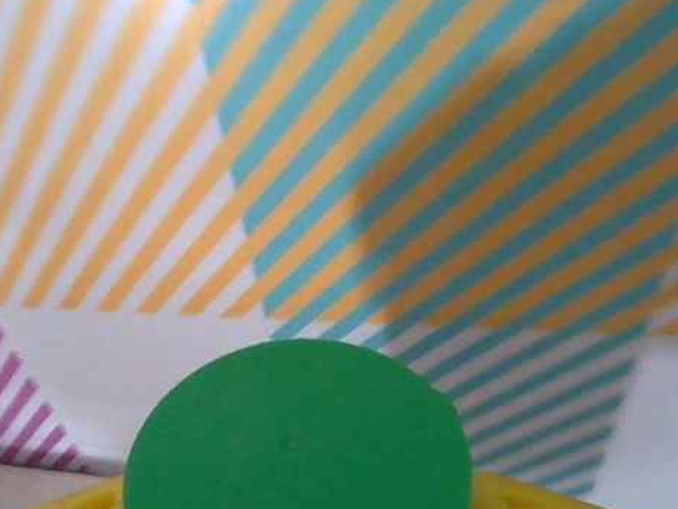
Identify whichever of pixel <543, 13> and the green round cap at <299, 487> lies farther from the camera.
pixel <543, 13>

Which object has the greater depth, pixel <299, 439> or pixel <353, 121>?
pixel <353, 121>

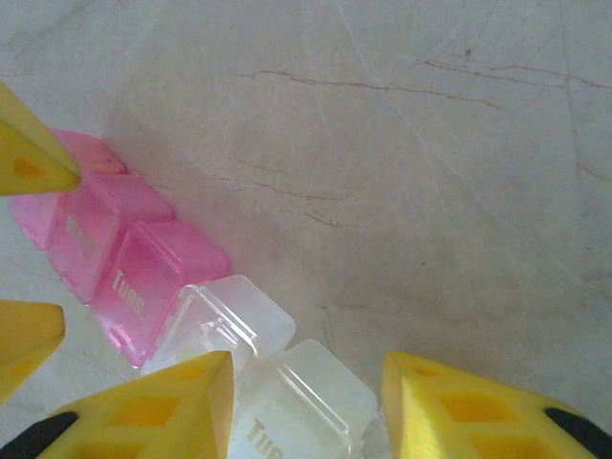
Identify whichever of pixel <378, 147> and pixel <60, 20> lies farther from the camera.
pixel <60, 20>

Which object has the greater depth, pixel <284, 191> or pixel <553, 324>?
pixel <284, 191>

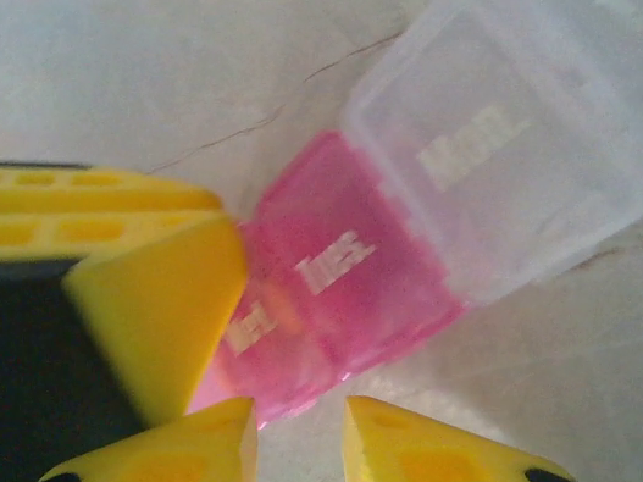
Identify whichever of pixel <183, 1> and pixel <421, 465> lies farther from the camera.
pixel <183, 1>

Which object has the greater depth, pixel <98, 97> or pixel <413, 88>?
pixel <98, 97>

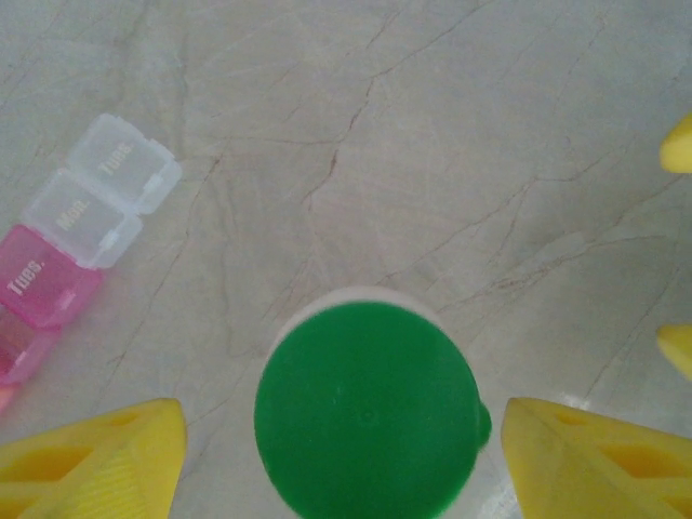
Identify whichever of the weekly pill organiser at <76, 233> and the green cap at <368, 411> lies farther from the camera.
the weekly pill organiser

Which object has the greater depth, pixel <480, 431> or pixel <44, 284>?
pixel <44, 284>

